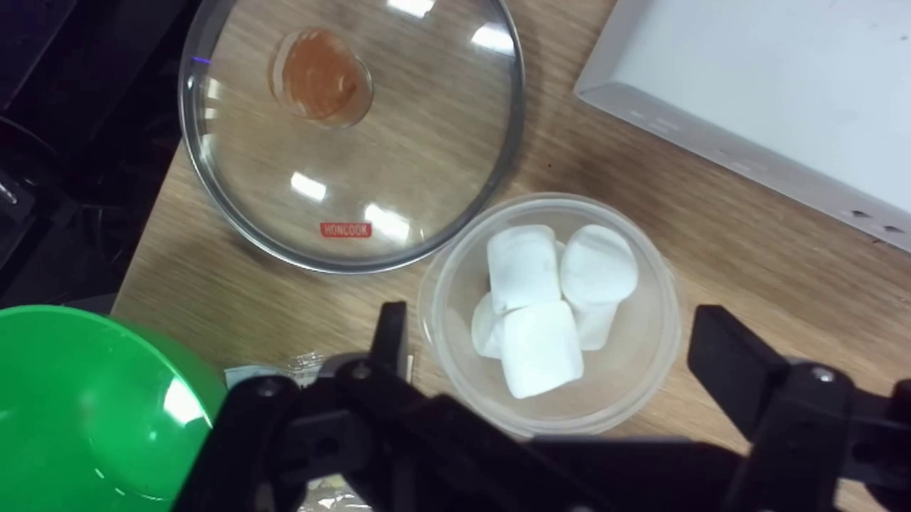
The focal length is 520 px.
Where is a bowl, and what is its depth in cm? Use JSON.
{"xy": [593, 402], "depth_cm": 20.2}
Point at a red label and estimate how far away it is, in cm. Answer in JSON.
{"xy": [336, 230], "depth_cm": 24.8}
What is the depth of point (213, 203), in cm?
26.2
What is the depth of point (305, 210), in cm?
26.6
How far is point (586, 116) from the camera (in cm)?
24.8
